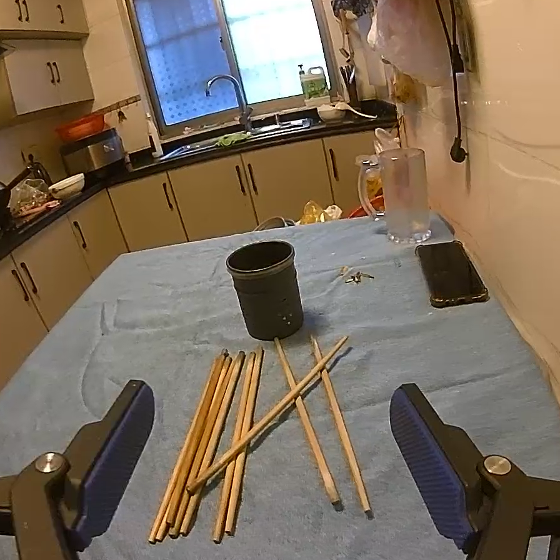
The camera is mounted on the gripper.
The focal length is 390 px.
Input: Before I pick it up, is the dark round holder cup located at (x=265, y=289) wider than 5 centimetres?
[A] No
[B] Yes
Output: B
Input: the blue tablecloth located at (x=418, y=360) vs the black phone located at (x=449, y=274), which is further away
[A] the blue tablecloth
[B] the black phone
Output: B
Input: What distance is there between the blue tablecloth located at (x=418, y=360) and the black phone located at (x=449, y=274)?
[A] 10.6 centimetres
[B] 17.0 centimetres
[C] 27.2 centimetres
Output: B
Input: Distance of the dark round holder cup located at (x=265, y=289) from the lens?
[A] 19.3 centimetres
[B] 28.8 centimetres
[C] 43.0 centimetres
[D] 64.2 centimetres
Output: C
